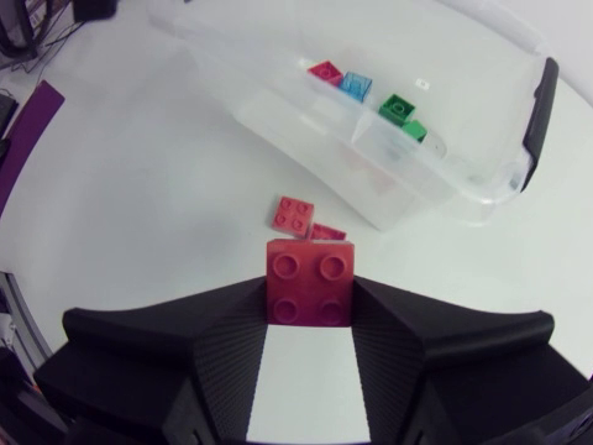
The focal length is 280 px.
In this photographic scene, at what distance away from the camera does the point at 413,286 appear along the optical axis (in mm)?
251

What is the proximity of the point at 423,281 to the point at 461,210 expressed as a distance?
0.572 feet

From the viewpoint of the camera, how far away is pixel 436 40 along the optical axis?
333mm

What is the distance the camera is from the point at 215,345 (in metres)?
0.051

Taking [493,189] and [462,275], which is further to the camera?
[462,275]

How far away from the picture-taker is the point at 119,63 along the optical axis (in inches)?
15.32

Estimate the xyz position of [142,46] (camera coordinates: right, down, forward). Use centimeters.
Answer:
(-29.6, -32.4, 39.4)

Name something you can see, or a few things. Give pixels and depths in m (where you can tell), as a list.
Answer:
- black handle (538, 124): 0.089 m
- clear container (311, 161)
- dark-green brick (397, 108): 0.281 m
- light-blue brick (357, 84): 0.288 m
- loose red brick (293, 213): 0.261 m
- pink brick (326, 72): 0.296 m

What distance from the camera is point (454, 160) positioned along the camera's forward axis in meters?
0.279

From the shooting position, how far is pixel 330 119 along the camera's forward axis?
113 millimetres

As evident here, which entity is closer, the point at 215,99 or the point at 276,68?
the point at 276,68

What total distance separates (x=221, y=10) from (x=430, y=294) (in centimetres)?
34.8

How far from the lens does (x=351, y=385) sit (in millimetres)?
232

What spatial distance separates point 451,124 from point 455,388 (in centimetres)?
33.8

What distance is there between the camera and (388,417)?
0.174 feet

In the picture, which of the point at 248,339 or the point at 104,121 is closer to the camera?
the point at 248,339

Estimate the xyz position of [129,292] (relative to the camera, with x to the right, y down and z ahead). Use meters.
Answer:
(-0.193, 0.082, 0.275)

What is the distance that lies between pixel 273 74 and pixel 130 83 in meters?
0.397
